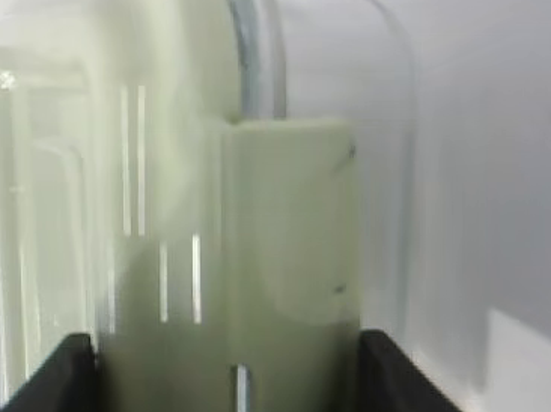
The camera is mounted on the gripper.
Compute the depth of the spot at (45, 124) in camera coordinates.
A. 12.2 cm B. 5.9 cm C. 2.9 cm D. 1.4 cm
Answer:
A
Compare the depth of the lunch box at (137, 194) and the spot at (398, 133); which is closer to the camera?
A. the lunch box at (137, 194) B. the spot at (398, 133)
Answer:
A
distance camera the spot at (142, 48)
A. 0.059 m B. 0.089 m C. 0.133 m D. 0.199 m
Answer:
B
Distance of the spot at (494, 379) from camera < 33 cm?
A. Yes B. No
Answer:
A
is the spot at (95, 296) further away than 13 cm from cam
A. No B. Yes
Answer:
A
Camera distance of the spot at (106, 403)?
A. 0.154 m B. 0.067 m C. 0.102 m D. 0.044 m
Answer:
C
